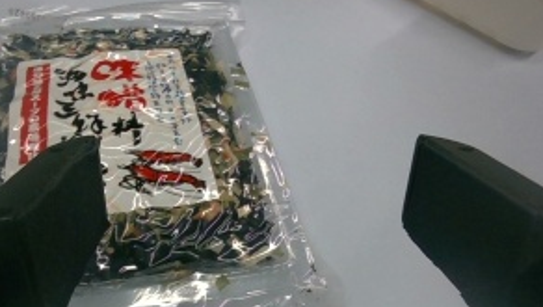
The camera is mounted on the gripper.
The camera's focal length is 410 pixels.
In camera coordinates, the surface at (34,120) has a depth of 20.2 cm.
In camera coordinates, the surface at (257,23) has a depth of 32.4 cm.
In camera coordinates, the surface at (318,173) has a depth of 23.5 cm.
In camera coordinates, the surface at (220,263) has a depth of 17.8 cm.
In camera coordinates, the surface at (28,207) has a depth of 6.6 cm.
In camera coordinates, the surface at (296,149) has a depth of 24.4 cm.
